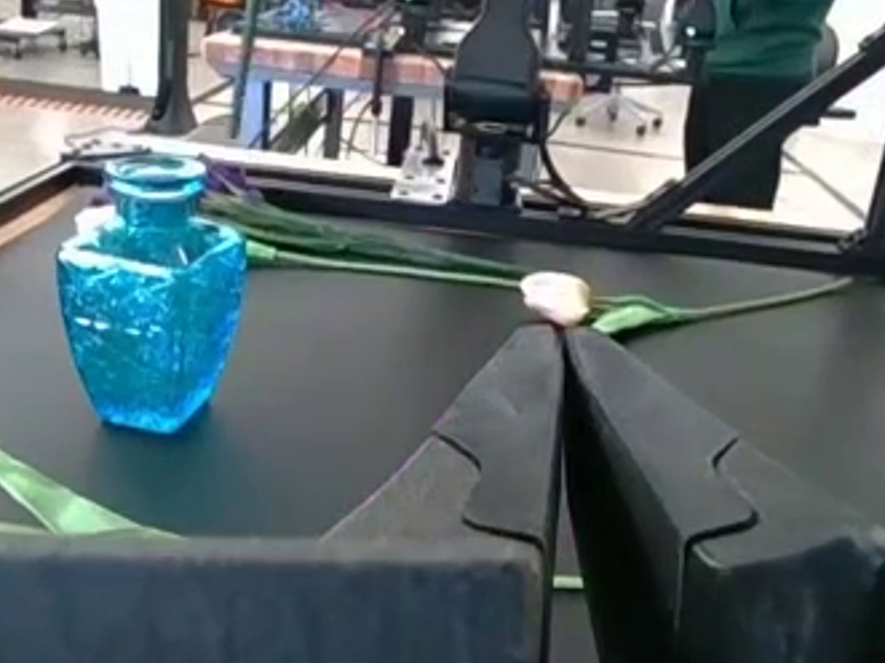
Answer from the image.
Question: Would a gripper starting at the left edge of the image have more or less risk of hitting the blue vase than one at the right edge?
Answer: more

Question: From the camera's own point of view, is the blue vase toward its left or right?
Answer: left

